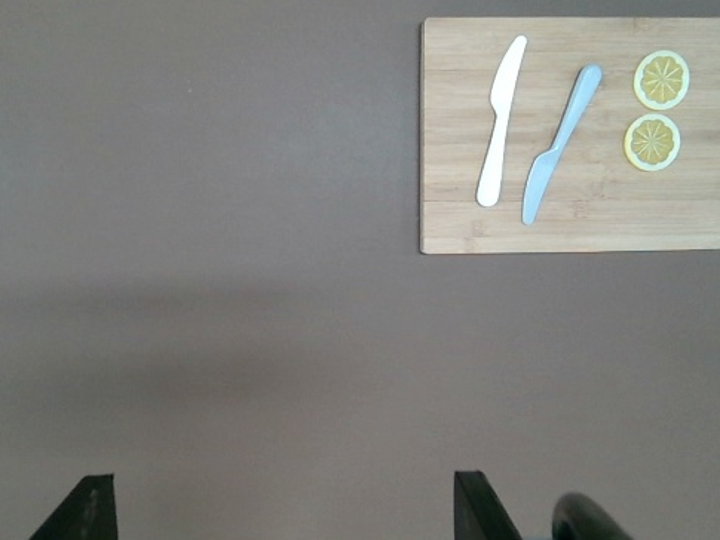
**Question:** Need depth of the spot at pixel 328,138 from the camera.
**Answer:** 23.5 inches

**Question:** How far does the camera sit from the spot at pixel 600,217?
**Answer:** 24.6 inches

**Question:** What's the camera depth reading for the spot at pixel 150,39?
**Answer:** 22.4 inches

